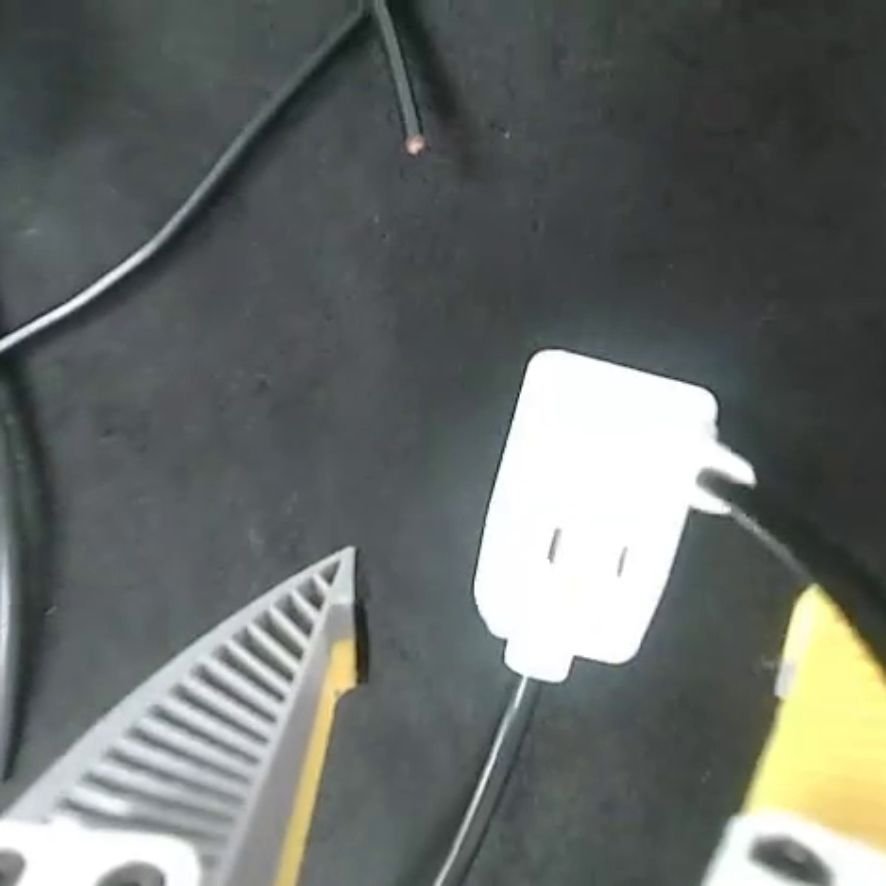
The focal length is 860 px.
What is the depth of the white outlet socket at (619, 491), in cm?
14.4
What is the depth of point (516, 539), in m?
0.143
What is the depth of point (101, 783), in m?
0.084
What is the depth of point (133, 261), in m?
0.167
